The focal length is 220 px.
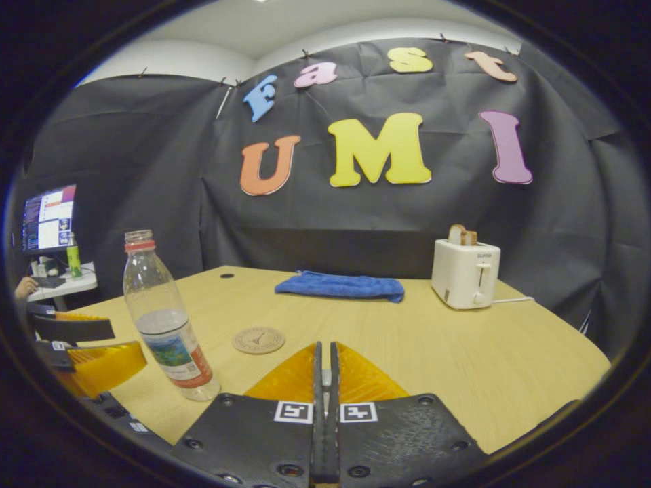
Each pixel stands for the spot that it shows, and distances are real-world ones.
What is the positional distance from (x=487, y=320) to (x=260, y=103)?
4.540 ft

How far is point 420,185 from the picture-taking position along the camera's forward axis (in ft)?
1.995

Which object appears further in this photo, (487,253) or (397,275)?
(397,275)

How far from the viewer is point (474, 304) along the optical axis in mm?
376

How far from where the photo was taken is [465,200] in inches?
21.30

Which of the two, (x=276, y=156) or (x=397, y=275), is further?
(x=276, y=156)

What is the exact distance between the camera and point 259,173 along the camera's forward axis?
886 mm

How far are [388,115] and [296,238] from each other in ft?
2.078

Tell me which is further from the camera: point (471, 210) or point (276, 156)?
point (276, 156)

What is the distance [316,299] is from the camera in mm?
540

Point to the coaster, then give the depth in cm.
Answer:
(258,339), 32.6 cm

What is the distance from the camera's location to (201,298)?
51.1 centimetres

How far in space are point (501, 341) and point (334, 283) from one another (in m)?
0.455

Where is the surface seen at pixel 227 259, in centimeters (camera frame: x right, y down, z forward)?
(-47.7, 8.5, 97.3)

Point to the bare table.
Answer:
[436,352]

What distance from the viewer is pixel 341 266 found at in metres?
0.740

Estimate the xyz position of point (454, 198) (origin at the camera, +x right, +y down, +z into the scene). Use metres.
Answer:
(0.389, -0.161, 0.557)

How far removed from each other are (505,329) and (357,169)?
0.682 meters

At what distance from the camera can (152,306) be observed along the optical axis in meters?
0.136
